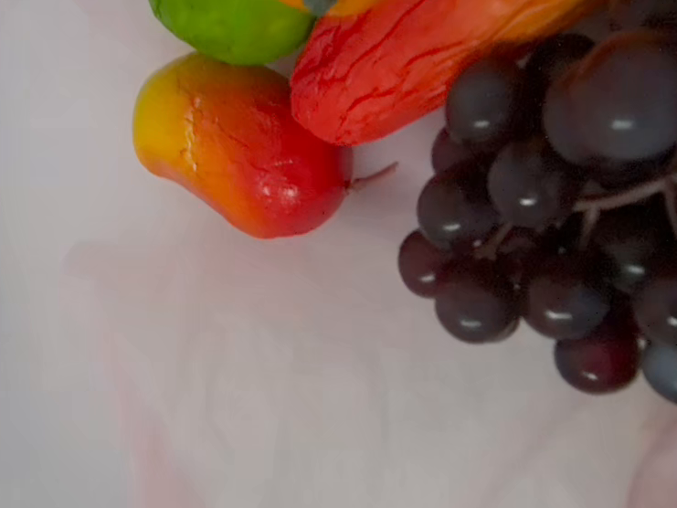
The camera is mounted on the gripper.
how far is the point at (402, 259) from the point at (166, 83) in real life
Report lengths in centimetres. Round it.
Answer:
It comes to 9 centimetres.
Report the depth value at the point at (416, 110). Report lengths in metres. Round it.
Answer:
Approximately 0.16 metres.
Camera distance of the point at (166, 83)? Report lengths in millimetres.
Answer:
About 195 millimetres.
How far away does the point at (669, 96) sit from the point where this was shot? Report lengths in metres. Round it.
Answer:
I'd say 0.10 metres.
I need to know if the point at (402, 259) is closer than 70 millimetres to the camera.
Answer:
no
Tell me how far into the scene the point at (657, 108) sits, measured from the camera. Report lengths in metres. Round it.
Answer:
Around 0.10 metres.
